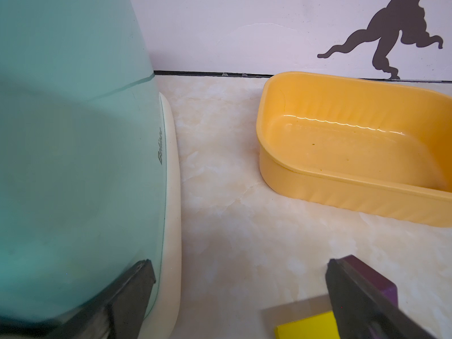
> What distance is the yellow block seen at (314, 329) from the robot's fingertips?
A) 21.9 centimetres B) 8.9 centimetres C) 34.3 centimetres D) 14.0 centimetres
B
